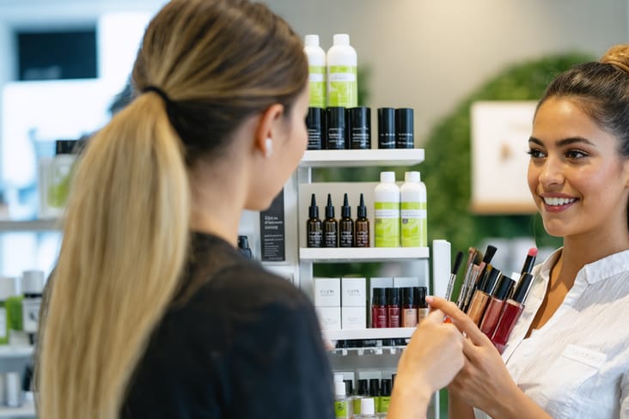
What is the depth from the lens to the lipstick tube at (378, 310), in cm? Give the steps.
Edges: (379, 287), (379, 328)
Actual size across the line of sight: about 9.3 cm
Apparent size = 328 - 287 = 41 px
Focal length: about 820 px
Depth = focal length * actual size / apparent size = 820 * 9.3 / 41 = 186.0 cm
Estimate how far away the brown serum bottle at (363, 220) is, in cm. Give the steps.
Edges: (362, 193), (362, 247)
Actual size across the line of sight: about 12.1 cm
Apparent size = 247 - 193 = 54 px
Depth = focal length * actual size / apparent size = 820 * 12.1 / 54 = 183.7 cm
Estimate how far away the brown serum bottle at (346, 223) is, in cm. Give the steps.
Edges: (346, 193), (345, 247)
Actual size across the line of sight: about 12.3 cm
Apparent size = sqrt((346 - 345)^2 + (247 - 193)^2) = 54 px
Depth = focal length * actual size / apparent size = 820 * 12.3 / 54 = 186.8 cm
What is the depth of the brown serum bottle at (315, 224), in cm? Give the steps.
Edges: (313, 193), (313, 248)
Actual size across the line of sight: about 12.2 cm
Apparent size = 248 - 193 = 55 px
Depth = focal length * actual size / apparent size = 820 * 12.2 / 55 = 181.9 cm
